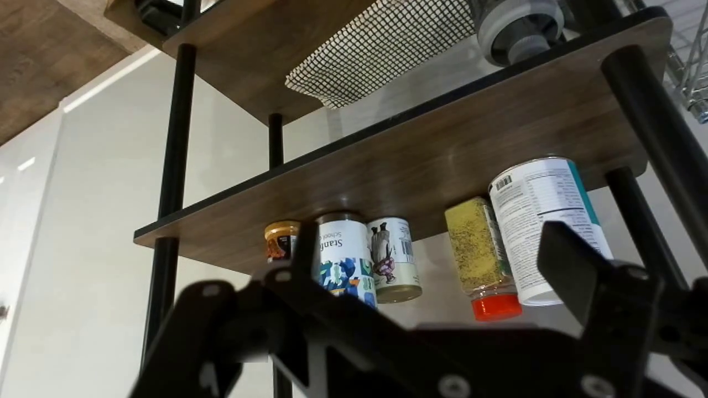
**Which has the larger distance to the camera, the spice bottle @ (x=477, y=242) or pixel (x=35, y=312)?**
Pixel (x=35, y=312)

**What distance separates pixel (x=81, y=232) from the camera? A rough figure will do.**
Approx. 132 cm

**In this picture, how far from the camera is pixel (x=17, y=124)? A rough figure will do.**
Approx. 186 cm

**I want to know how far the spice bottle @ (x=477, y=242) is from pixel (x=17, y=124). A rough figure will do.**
Approx. 221 cm

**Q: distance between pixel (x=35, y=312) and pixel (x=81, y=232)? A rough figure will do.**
Approx. 28 cm

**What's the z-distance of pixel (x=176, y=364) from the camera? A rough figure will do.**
Approx. 8 cm

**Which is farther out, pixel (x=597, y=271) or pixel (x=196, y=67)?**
Pixel (x=196, y=67)

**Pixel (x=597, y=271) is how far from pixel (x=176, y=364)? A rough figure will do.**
Approx. 12 cm

